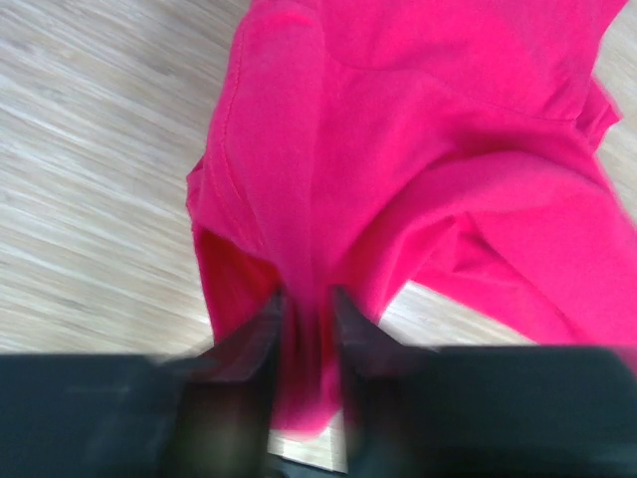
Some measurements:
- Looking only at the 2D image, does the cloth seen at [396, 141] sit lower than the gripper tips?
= no
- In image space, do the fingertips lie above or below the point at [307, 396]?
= above
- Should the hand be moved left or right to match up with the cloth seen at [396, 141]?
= right
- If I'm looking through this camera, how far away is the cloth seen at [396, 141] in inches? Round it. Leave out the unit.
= 9
